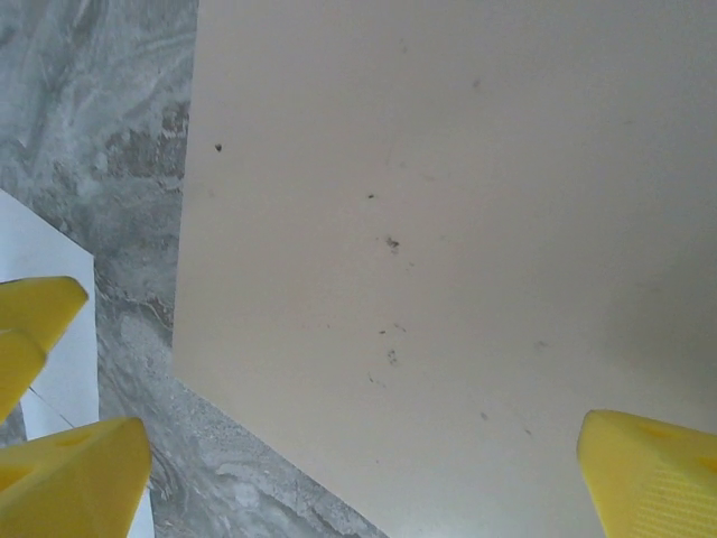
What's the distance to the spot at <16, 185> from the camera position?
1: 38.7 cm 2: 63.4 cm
1: 38.7 cm
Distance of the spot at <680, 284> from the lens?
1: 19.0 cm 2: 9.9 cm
2: 9.9 cm
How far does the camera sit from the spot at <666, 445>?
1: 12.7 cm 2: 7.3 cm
2: 7.3 cm
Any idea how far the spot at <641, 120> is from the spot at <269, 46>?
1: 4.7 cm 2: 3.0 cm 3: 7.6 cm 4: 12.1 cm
4: 12.1 cm
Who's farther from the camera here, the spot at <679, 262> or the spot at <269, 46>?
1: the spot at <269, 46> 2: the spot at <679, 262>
1: the spot at <269, 46>
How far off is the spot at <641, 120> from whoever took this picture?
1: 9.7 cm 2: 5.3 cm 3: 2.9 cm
1: 9.7 cm
